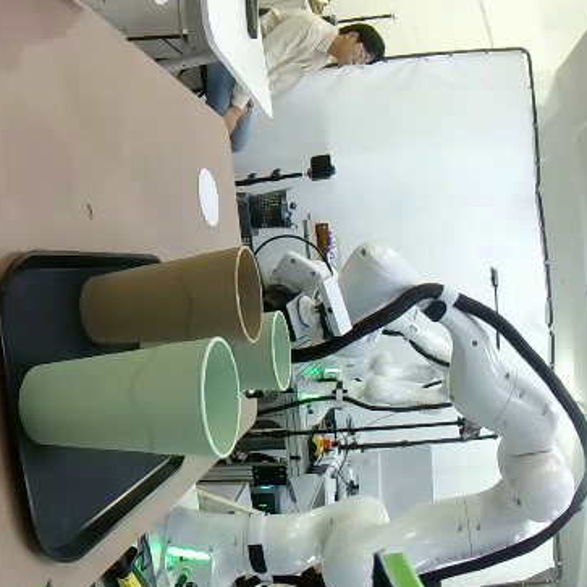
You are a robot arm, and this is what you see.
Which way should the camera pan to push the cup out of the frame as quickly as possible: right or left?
right
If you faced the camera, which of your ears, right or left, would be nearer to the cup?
right
